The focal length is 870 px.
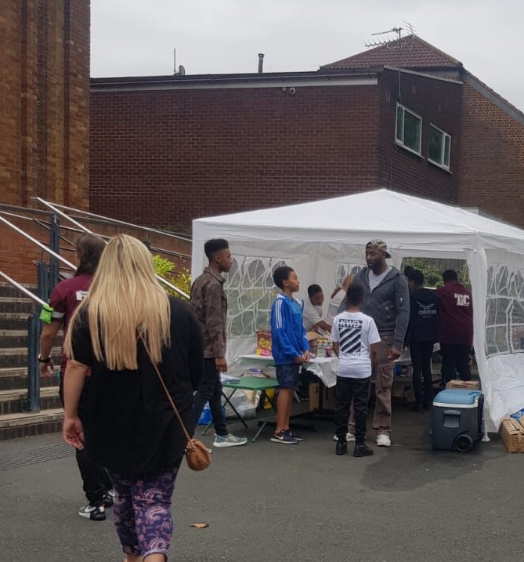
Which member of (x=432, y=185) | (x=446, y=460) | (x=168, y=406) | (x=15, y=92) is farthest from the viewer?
(x=432, y=185)

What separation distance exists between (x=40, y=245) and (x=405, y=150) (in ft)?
45.2

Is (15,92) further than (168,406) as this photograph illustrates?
Yes

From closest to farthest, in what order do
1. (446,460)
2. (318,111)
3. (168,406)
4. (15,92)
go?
(168,406)
(446,460)
(15,92)
(318,111)

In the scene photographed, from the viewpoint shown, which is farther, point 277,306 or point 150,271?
point 277,306

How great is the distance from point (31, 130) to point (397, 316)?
7.41 meters

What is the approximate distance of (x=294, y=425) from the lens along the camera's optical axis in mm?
9576

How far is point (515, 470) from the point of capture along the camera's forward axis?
24.9ft

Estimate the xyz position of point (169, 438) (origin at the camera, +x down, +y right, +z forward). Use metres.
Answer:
(0.73, -0.43, 4.05)

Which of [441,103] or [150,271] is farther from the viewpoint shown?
[441,103]

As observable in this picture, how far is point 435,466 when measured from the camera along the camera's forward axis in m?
7.75

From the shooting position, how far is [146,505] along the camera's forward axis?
406 centimetres

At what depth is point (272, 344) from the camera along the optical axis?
8.77 meters

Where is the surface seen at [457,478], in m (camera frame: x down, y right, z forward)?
(1.66, 1.64, 7.26)

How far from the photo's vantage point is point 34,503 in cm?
614

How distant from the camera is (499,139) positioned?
93.5ft

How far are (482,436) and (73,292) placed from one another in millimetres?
5174

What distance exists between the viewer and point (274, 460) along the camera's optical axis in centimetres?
783

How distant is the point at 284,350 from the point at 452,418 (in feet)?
5.79

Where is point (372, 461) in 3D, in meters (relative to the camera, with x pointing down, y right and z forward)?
(1.65, 1.01, 7.92)

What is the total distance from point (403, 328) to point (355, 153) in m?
11.6

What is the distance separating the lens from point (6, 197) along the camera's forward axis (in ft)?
43.8

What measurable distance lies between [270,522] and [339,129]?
15088 mm
